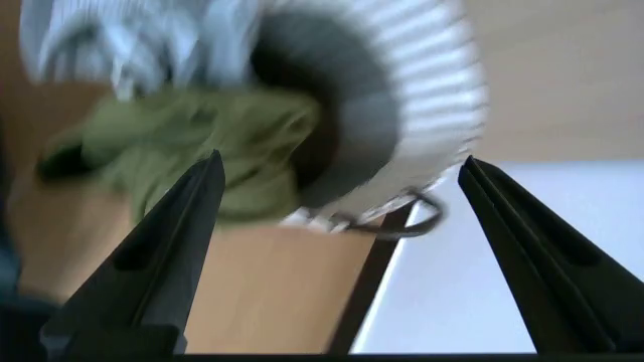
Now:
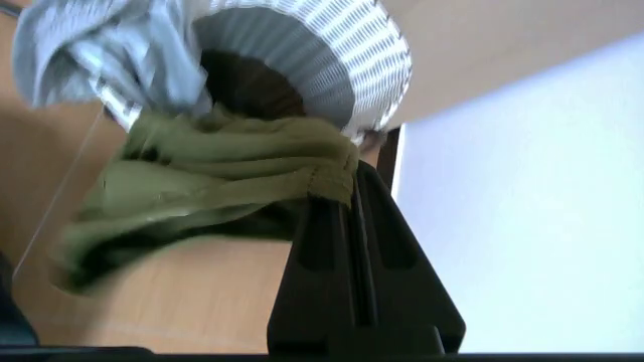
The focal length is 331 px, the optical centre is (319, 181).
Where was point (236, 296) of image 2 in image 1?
[217, 311]
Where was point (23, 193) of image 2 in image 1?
[19, 156]
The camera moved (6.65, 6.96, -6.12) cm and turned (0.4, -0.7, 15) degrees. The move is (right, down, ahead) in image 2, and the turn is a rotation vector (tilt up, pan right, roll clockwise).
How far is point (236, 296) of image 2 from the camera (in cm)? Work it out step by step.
In image 1: (217, 311)
Lens distortion: small
With the camera's turn undone = (217, 311) rotated by (-0.4, 0.7, -15) degrees = (258, 335)
Disparity in y = 335 - 296 = 39 px
Pixels from centre = 335 - 181 = 154 px
Depth = (focal length × move down - pixels from centre × move ahead) / disparity = (331 × 6.96 - 154 × (-6.12)) / 39 = (2303.76 - (-942.48)) / 39 = 3246.24 / 39 = 83.2 cm
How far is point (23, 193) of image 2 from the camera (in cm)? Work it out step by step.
In image 1: (19, 156)
Lens distortion: small
With the camera's turn undone = (19, 156) rotated by (-0.4, 0.7, -15) degrees = (30, 236)
Disparity in y = 236 - 193 = 43 px
Pixels from centre = 236 - 181 = 55 px
Depth = (focal length × move down - pixels from centre × move ahead) / disparity = (331 × 6.96 - 55 × (-6.12)) / 43 = (2303.76 - (-336.6)) / 43 = 2640.36 / 43 = 61.4 cm
